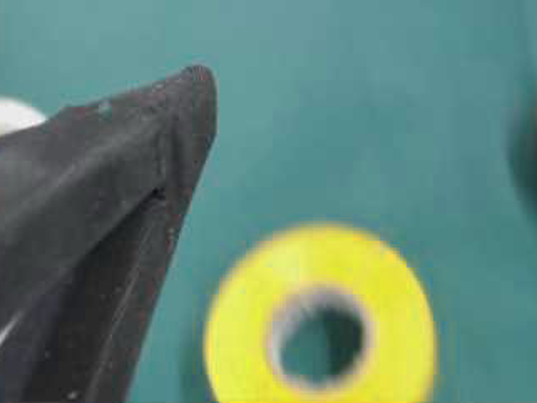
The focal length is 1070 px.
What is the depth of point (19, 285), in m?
0.098
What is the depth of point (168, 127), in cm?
14.1
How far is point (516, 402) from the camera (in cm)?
35.5
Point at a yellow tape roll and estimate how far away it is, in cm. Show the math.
Pixel: (308, 270)
Endpoints: (208, 317), (430, 317)
Size in pixels = 430 - 208 = 222 px
True size ≈ 7.5 cm
Distance from the camera = focal length × true size / size in pixels = 1070 × 7.5 / 222 = 36.1 cm
